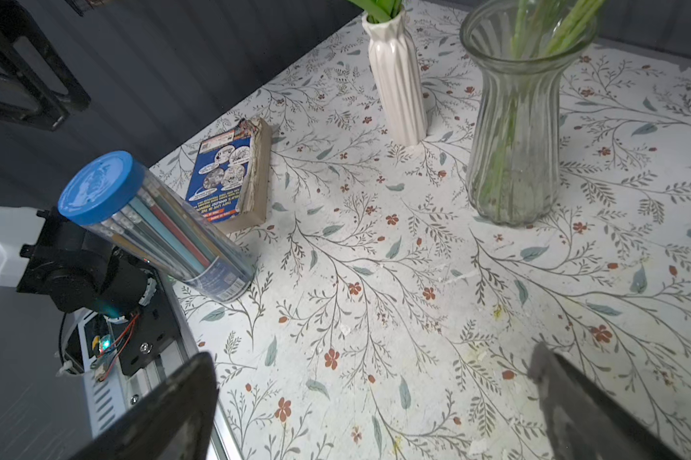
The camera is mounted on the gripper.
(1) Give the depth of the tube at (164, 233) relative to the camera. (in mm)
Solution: 305 millimetres
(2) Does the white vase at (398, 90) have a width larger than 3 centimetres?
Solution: Yes
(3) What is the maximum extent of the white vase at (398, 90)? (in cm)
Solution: 17.5 centimetres
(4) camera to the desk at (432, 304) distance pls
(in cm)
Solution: 35.8 centimetres
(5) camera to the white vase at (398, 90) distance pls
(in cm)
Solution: 42.3 centimetres
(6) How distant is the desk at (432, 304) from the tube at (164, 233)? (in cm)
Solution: 27.4 centimetres
